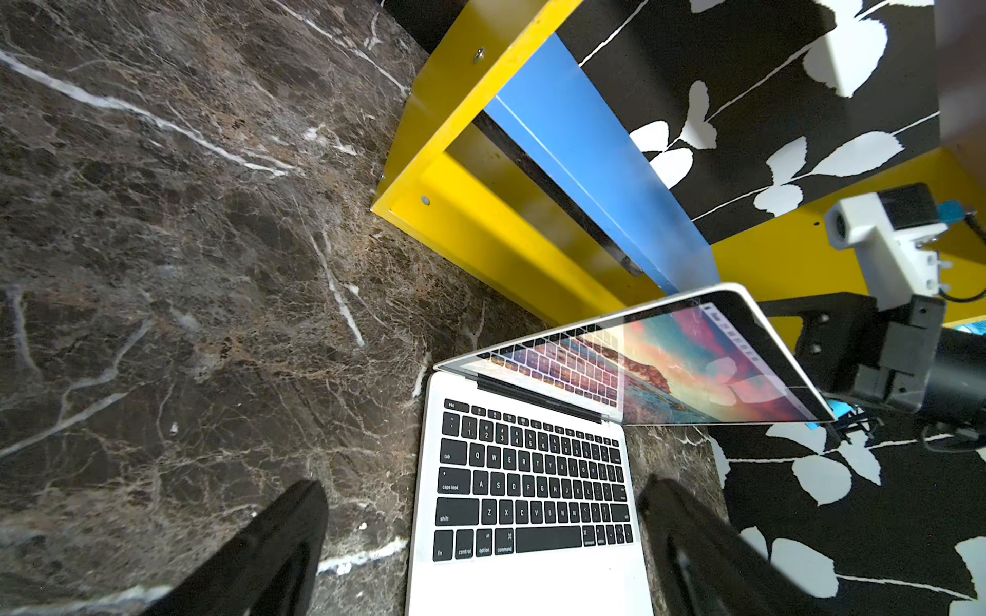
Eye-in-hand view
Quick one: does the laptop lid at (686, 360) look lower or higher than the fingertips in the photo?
In the photo, the laptop lid at (686, 360) appears higher than the fingertips.
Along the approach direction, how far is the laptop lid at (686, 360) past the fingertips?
Looking down the gripper's axis, the fingertips are behind the laptop lid at (686, 360) by 10cm.
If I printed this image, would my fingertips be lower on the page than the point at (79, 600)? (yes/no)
No.
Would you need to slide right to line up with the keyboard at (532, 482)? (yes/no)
yes
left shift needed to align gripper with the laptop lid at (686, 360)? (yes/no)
no
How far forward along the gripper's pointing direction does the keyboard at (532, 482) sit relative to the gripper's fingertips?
The forward offset of the keyboard at (532, 482) from the gripper's fingertips along the gripper's axis is 15cm.
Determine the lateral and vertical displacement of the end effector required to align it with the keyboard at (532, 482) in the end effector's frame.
Aligning the claw with the keyboard at (532, 482) in the gripper's own frame takes 4cm to the right and 19cm down.
